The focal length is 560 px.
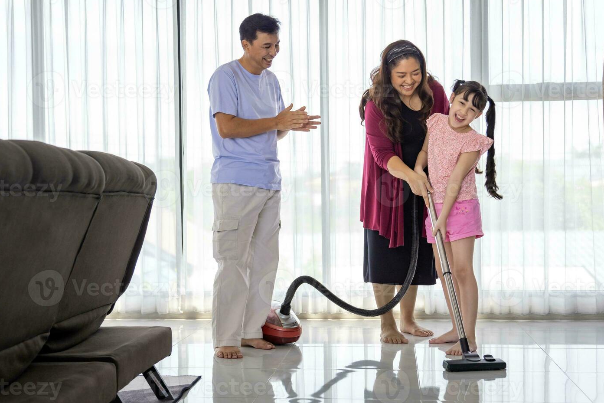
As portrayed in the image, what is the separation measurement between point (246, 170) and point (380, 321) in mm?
1101

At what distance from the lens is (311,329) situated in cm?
319

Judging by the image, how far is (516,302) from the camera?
11.2ft

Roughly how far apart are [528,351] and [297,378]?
1.12 m

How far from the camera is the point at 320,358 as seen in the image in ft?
8.17

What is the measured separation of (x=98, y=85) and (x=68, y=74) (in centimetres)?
22

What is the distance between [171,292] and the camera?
3.66 metres

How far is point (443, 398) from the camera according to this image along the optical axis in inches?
73.1

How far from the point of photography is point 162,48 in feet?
12.0

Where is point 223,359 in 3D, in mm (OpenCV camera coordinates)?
(-342, 694, 2460)

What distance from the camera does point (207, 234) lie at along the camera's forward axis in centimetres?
361

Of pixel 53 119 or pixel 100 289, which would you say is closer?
pixel 100 289

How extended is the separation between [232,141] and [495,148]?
173cm

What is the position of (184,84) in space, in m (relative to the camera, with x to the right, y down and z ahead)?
(-0.77, -0.76, 3.67)

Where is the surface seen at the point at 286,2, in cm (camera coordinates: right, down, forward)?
(-10, -126, 357)

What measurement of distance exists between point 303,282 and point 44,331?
1.81 m

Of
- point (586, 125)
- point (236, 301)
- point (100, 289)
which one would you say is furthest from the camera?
point (586, 125)

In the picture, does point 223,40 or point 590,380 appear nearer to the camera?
point 590,380

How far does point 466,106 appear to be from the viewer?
2409 millimetres

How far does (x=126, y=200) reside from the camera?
1.30 metres

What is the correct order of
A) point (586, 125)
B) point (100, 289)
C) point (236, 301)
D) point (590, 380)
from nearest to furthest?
point (100, 289) < point (590, 380) < point (236, 301) < point (586, 125)

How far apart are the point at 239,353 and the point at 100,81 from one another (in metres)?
2.19

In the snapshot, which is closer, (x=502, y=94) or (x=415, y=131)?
(x=415, y=131)
